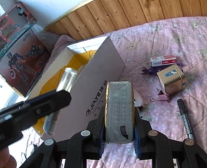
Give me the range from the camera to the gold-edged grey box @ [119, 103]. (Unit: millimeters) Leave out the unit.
98
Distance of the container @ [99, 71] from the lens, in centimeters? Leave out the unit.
30.3
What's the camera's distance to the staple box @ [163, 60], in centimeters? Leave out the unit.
28.1
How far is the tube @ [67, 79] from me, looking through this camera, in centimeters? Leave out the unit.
13.5
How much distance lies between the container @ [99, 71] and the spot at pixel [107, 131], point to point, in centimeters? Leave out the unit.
22.4
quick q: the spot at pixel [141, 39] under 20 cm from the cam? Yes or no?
No
